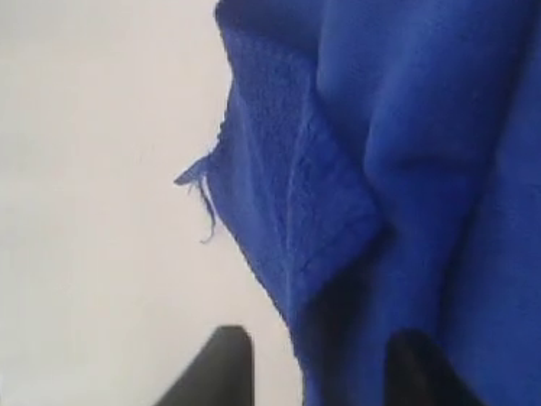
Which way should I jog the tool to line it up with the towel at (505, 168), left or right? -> right
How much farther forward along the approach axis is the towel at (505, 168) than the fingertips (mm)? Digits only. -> 39
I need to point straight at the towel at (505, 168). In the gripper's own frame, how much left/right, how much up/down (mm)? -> right: 40; up: 26
